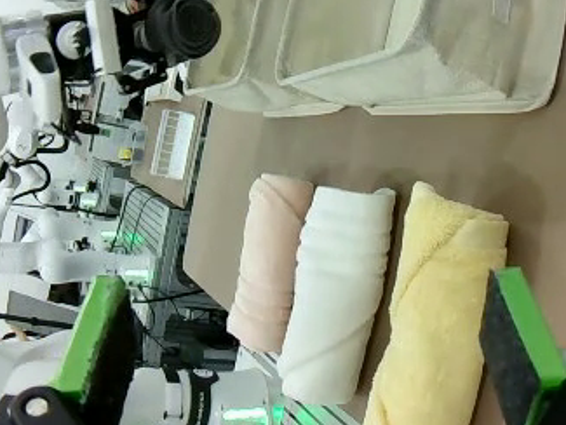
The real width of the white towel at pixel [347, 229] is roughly 77 millimetres.
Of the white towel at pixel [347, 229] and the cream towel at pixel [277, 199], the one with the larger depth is the cream towel.
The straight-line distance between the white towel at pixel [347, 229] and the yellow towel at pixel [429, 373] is 180 millimetres.
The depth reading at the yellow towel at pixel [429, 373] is 422 millimetres.
